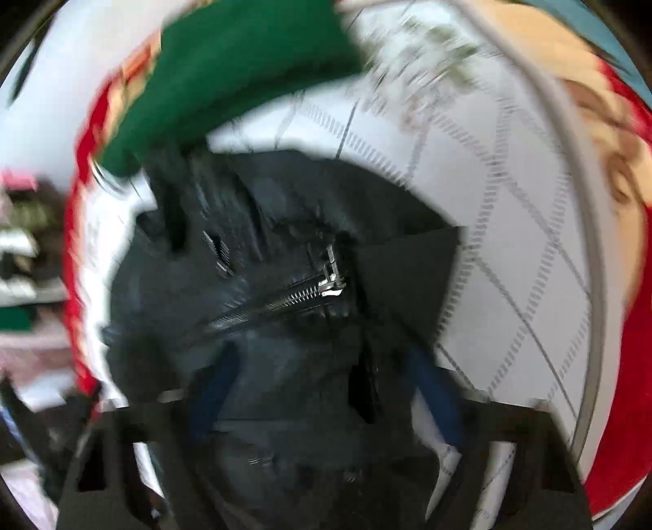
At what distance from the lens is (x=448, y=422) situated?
0.059 meters

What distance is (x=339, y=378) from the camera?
0.417 ft

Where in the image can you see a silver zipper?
(310, 291)

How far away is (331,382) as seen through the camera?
12.7 cm
